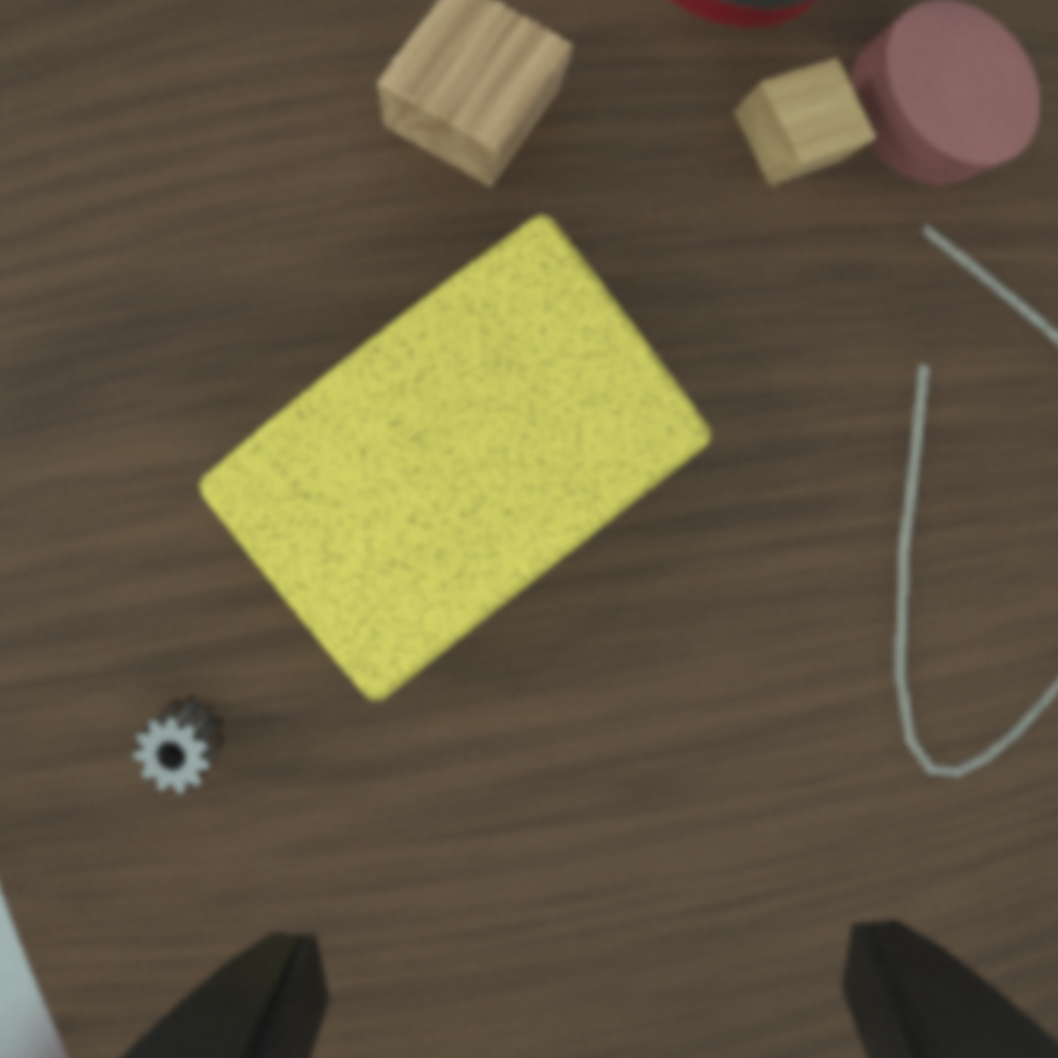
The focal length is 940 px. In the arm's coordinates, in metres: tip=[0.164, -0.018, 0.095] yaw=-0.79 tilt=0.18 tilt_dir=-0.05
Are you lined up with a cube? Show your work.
Cube: at (472, 80)
Going straight down, the gripper lands at: (510, 694)
Error right in the image ~ -0.010 m
Error up in the image ~ 0.168 m
Image right, in the arm's axes = (cos(yaw), sin(yaw)) = (cos(-0.79), sin(-0.79)) = (0.704, -0.710)
Image up, in the arm's axes = (-sin(yaw), cos(yaw)) = (0.710, 0.704)
Move = error right * image right + error up * image up = -0.010 * (0.704, -0.710) + 0.168 * (0.710, 0.704) = (0.112, 0.125) m
Target = tip + move = (0.164, -0.018) + (0.112, 0.125) = (0.276, 0.107) m
Length of the move = sqrt(0.112**2 + 0.125**2) = 0.168 m
Lined up (within 0.02 m)? 0.168 >= 0.02, so no
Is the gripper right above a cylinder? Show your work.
Cylinder: at (945, 93)
Going straight down, the gripper lands at: (510, 694)
Error right in the image ~ 0.129 m
Error up in the image ~ 0.180 m
Image right, in the arm's axes = (cos(yaw), sin(yaw)) = (cos(-0.79), sin(-0.79)) = (0.704, -0.710)
Image up, in the arm's axes = (-sin(yaw), cos(yaw)) = (0.710, 0.704)
Move = error right * image right + error up * image up = 0.129 * (0.704, -0.710) + 0.180 * (0.710, 0.704) = (0.219, 0.035) m
Target = tip + move = (0.164, -0.018) + (0.219, 0.035) = (0.383, 0.017) m
Length of the move = sqrt(0.219**2 + 0.035**2) = 0.222 m
Lined up (within 0.02 m)? 0.222 >= 0.02, so no
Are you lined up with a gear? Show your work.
Gear: at (191, 731)
Going straight down, the gripper lands at: (510, 694)
Error right in the image ~ -0.091 m
Error up in the image ~ -0.002 m
Image right, in the arm's axes = (cos(yaw), sin(yaw)) = (cos(-0.79), sin(-0.79)) = (0.704, -0.710)
Image up, in the arm's axes = (-sin(yaw), cos(yaw)) = (0.710, 0.704)
Move = error right * image right + error up * image up = -0.091 * (0.704, -0.710) + (-0.002) * (0.710, 0.704) = (-0.065, 0.063) m
Target = tip + move = (0.164, -0.018) + (-0.065, 0.063) = (0.099, 0.045) m
Length of the move = sqrt((-0.065)**2 + 0.063**2) = 0.091 m
Lined up (within 0.02 m)? 0.091 >= 0.02, so no
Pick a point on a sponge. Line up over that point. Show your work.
Sponge: at (456, 456)
Going straight down, the gripper lands at: (510, 694)
Error right in the image ~ -0.014 m
Error up in the image ~ 0.071 m
Image right, in the arm's axes = (cos(yaw), sin(yaw)) = (cos(-0.79), sin(-0.79)) = (0.704, -0.710)
Image up, in the arm's axes = (-sin(yaw), cos(yaw)) = (0.710, 0.704)
Move = error right * image right + error up * image up = -0.014 * (0.704, -0.710) + 0.071 * (0.710, 0.704) = (0.041, 0.060) m
Target = tip + move = (0.164, -0.018) + (0.041, 0.060) = (0.205, 0.042) m
Length of the move = sqrt(0.041**2 + 0.060**2) = 0.073 m
Lined up before moving (within 0.02 m)? 0.073 >= 0.02, so no
